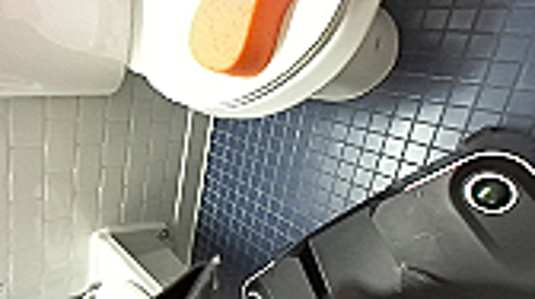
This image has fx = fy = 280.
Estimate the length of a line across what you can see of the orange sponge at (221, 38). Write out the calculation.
True span: about 12.2 cm
Opposite edges: (189, 38), (275, 38)
Span in the image = 275 - 189 = 86 px
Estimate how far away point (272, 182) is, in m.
0.96
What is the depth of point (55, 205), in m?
0.82
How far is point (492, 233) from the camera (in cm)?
36.9
